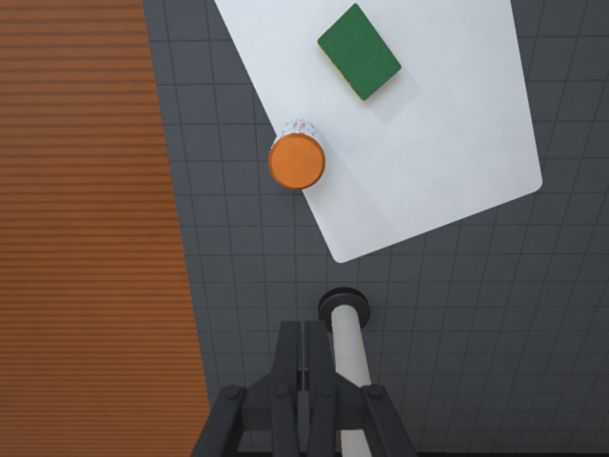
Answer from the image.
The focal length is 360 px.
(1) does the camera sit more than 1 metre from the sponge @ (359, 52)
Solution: no
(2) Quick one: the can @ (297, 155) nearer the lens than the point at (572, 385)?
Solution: yes
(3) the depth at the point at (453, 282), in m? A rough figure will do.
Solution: 0.62 metres
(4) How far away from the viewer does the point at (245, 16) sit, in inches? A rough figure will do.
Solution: 18 inches
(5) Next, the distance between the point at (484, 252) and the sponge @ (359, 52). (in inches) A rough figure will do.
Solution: 15 inches
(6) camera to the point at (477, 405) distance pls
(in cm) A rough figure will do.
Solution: 74 centimetres
